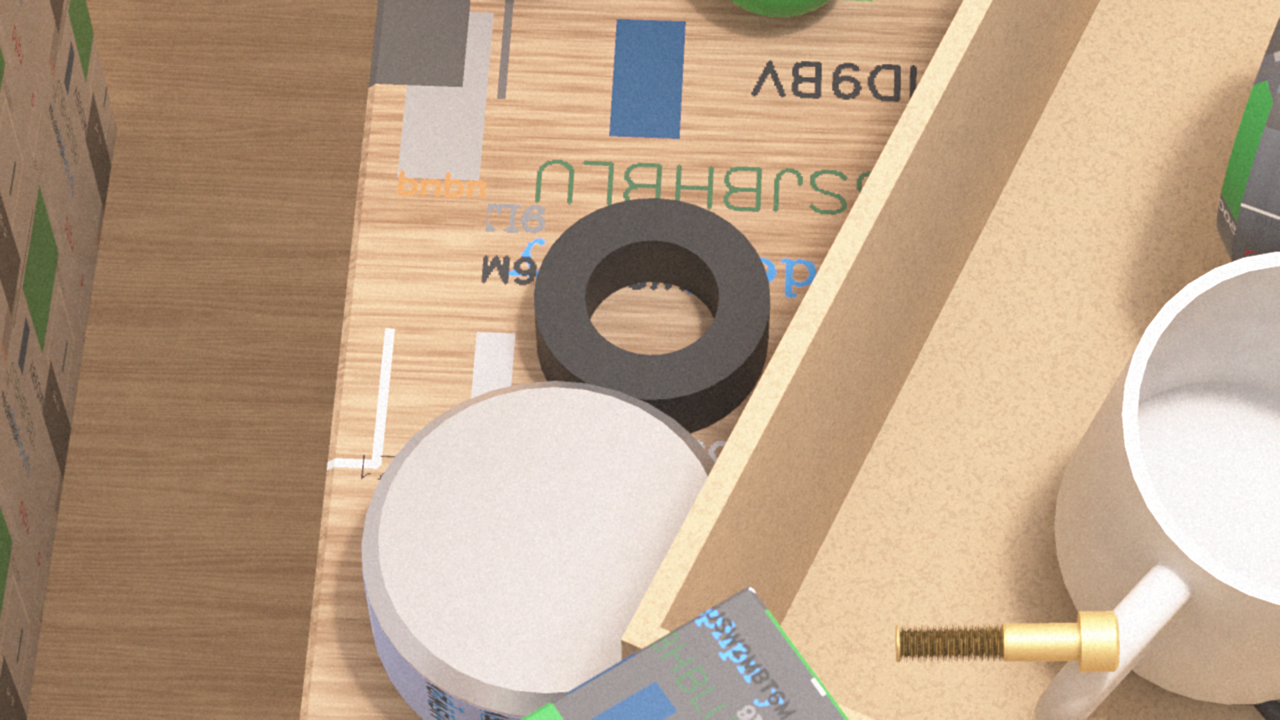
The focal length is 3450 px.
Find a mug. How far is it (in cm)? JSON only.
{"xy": [1204, 489], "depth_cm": 79.2}
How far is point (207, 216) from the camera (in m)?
1.892
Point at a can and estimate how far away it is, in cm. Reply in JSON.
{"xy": [521, 544], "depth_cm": 77.0}
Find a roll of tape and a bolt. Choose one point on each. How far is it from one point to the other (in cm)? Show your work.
Roll of tape: pixel (659, 256), depth: about 83.6 cm
Bolt: pixel (1022, 642), depth: about 70.3 cm
Gap in the image plane: about 11.0 cm
Depth gap = 83.6 - 70.3 = 13.3 cm
Total distance = sqrt(gap in the image plane^2 + depth gap^2) = sqrt(11.0^2 + 13.3^2) = 17.3 cm
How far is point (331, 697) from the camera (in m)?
0.790
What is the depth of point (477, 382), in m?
0.832
